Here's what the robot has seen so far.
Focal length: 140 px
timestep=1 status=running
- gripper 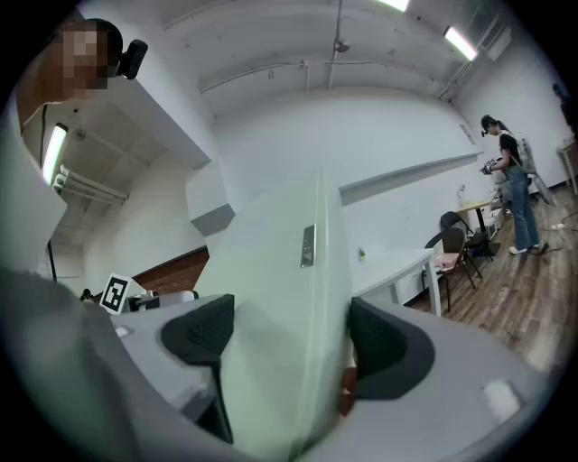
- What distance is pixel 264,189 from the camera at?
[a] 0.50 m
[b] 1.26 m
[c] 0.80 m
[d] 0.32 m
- [b] 1.26 m
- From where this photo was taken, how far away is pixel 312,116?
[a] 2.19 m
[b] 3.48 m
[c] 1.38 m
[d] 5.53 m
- [c] 1.38 m
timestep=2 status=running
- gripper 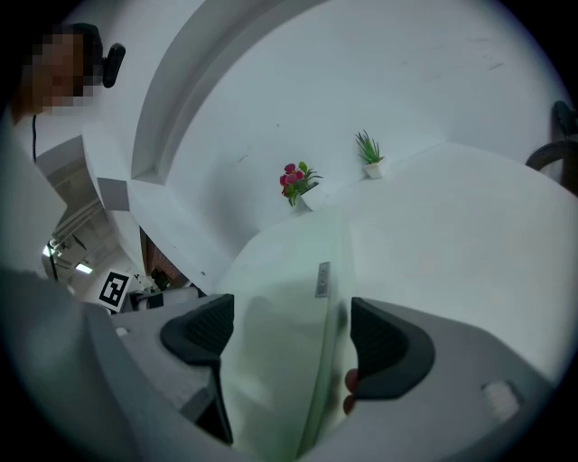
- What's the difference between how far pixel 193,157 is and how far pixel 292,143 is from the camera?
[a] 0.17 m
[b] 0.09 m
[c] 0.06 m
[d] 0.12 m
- [d] 0.12 m
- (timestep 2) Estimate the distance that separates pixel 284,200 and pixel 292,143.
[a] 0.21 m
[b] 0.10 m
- [a] 0.21 m
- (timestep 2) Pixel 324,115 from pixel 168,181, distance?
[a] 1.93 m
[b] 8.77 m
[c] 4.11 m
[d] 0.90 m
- [d] 0.90 m
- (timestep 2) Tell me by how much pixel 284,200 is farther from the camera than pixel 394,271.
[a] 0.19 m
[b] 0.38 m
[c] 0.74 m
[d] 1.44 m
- [b] 0.38 m
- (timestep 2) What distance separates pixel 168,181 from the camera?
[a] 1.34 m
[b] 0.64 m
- [b] 0.64 m
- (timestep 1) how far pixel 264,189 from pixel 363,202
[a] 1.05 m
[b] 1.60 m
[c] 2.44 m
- [a] 1.05 m
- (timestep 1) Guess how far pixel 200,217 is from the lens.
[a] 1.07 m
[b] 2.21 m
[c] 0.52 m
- [a] 1.07 m
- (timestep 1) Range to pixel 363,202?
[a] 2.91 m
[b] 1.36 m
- [b] 1.36 m
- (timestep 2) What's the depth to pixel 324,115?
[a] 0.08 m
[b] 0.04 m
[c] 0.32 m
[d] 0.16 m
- [c] 0.32 m
